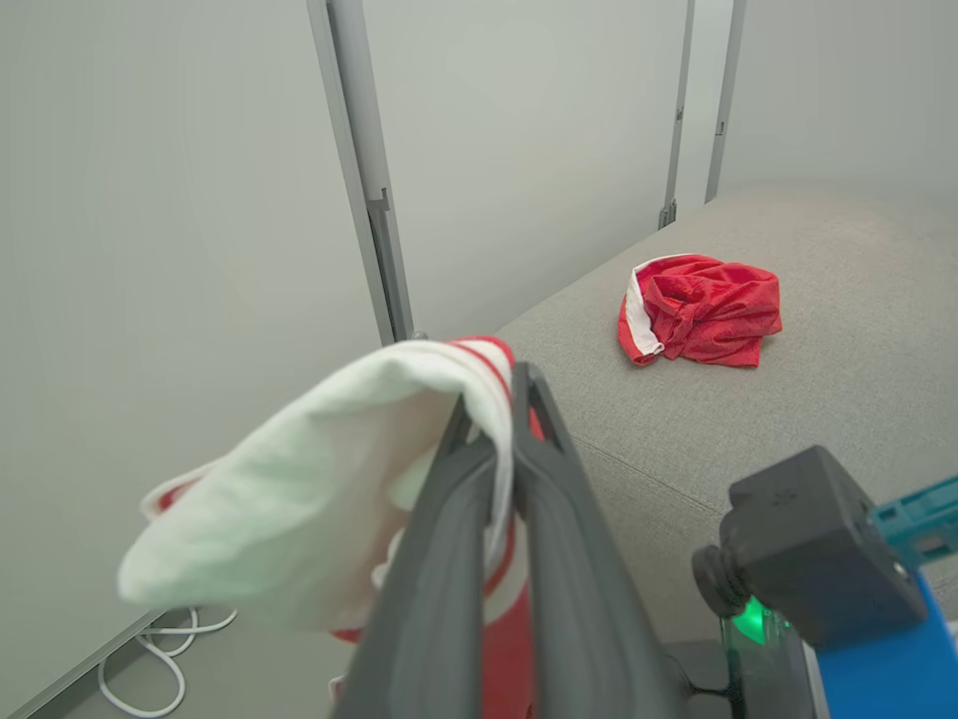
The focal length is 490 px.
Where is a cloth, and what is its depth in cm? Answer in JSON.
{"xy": [702, 303], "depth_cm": 52.1}
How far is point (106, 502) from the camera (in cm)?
55.2
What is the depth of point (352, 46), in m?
0.629
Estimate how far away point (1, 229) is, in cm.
41.7
